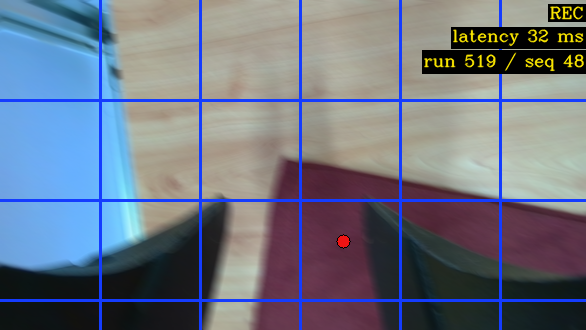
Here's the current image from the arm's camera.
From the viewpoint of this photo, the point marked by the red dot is twenty-one centimetres away.
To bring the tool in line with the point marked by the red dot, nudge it right.
